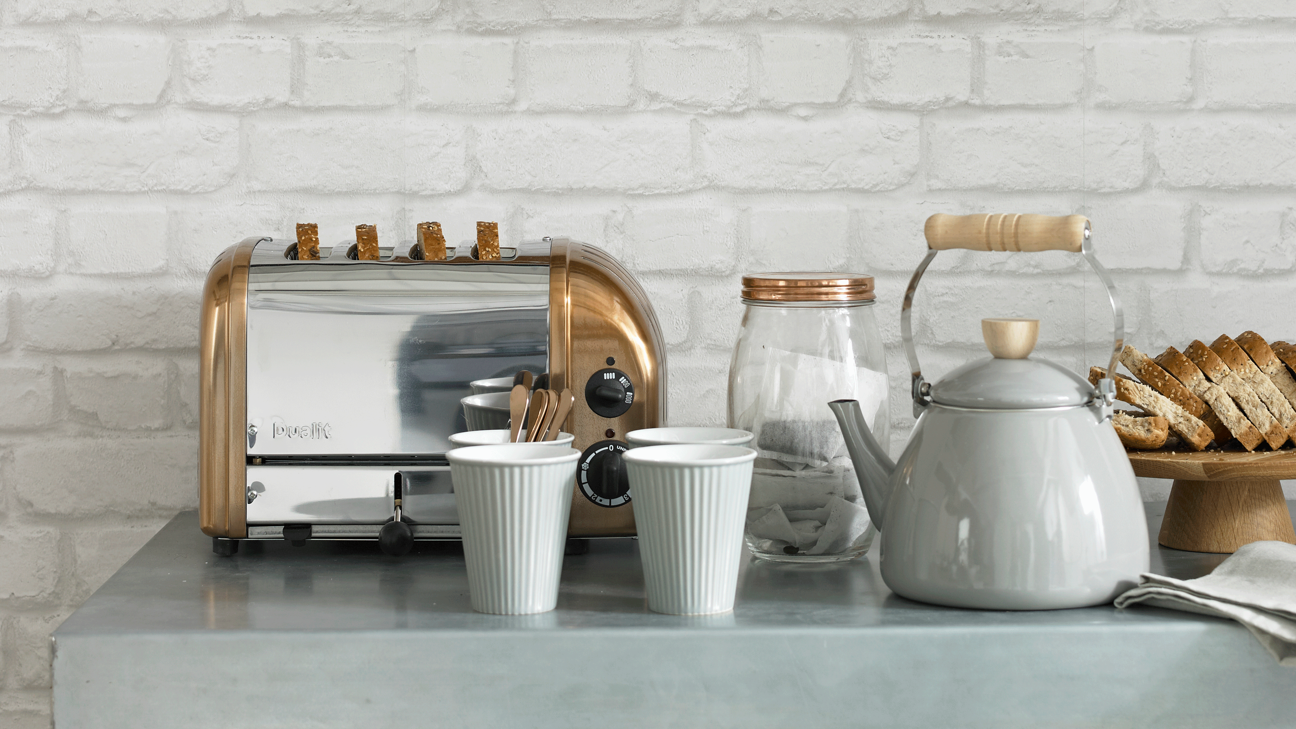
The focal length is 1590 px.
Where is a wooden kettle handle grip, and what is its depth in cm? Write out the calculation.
Pixel: (1006, 232)
Edge pixels: (923, 231), (1083, 232)
Span in pixels = √((1083 - 923)² + (232 - 231)²) = 160 px
Physical span ≈ 10.7 cm
Depth = focal length · physical span / span in pixels = 1590 · 10.7 / 160 = 106.3 cm
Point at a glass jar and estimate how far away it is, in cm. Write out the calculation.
Pixel: (796, 414)
Edge pixels: (806, 274), (806, 559)
Span in pixels = 559 - 274 = 285 px
Physical span ≈ 20.5 cm
Depth = focal length · physical span / span in pixels = 1590 · 20.5 / 285 = 114.4 cm
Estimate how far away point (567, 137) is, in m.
1.41
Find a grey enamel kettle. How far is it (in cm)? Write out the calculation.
Pixel: (1005, 461)
Edge pixels: (997, 216), (1012, 608)
Span in pixels = √((1012 - 997)² + (608 - 216)²) = 392 px
Physical span ≈ 24.9 cm
Depth = focal length · physical span / span in pixels = 1590 · 24.9 / 392 = 101.0 cm
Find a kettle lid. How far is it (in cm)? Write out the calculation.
Pixel: (1012, 385)
Edge pixels: (932, 385), (1093, 387)
Span in pixels = √((1093 - 932)² + (387 - 385)²) = 161 px
Physical span ≈ 10.3 cm
Depth = focal length · physical span / span in pixels = 1590 · 10.3 / 161 = 101.7 cm
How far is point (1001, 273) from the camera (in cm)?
143.7
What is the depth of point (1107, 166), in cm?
142.7
